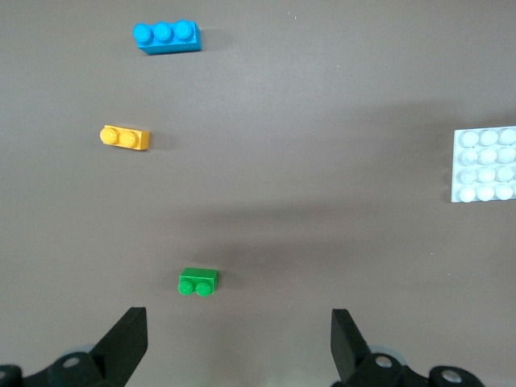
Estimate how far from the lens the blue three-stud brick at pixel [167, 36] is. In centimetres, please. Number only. 46.9
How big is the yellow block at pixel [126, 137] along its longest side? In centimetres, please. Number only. 7.8
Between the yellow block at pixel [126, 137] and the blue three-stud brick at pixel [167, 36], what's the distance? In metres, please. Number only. 0.168
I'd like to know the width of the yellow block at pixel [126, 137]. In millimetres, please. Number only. 34
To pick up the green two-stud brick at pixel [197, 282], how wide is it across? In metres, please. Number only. 0.047
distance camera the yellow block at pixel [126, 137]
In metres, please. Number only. 0.501
